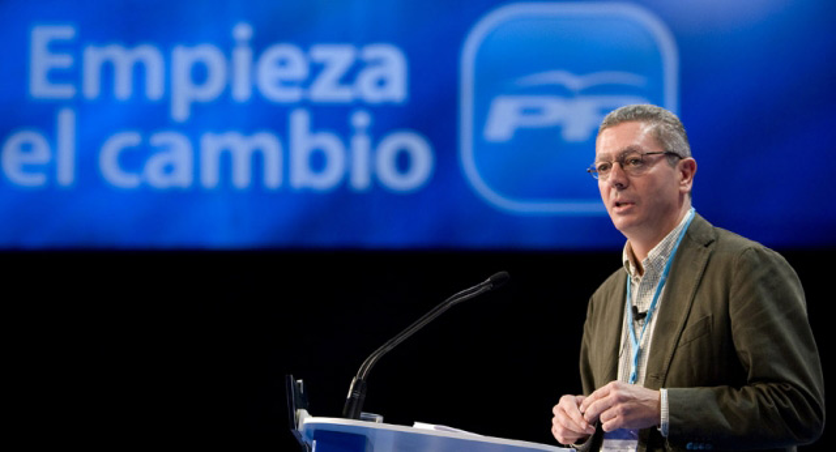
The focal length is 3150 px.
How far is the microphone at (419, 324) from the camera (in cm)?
543.3
